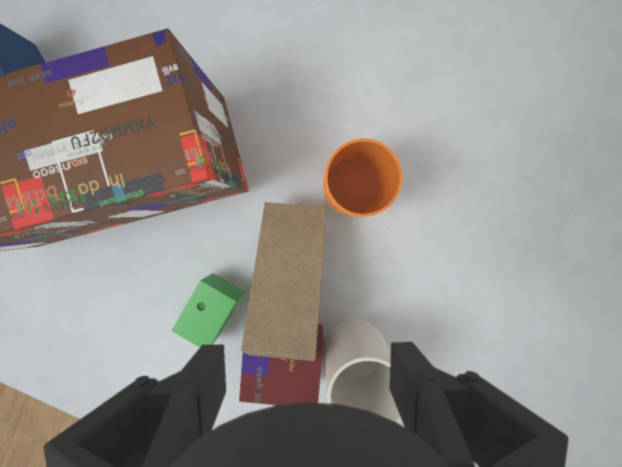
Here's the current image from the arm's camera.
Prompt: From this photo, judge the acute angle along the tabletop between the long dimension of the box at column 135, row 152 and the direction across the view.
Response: 14°.

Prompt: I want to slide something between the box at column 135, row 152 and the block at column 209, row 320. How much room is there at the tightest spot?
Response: 0.081 m.

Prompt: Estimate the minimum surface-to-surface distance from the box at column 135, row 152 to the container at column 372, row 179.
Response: 0.085 m.

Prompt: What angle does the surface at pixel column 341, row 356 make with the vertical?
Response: 0°.

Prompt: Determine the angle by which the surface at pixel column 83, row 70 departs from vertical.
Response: 90°.

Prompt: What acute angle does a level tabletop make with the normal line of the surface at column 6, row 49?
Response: 0°.

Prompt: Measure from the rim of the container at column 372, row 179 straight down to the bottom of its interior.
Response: 0.091 m.

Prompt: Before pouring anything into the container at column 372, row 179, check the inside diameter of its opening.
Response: 0.062 m.

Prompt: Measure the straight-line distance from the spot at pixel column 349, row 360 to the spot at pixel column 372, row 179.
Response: 0.195 m.

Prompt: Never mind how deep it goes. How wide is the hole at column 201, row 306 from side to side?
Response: 0.009 m.

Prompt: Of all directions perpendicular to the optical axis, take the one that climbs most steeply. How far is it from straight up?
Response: 86°.

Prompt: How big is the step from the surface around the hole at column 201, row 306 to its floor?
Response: 0.006 m.

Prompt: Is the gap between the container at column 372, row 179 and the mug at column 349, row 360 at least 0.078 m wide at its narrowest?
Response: Yes.

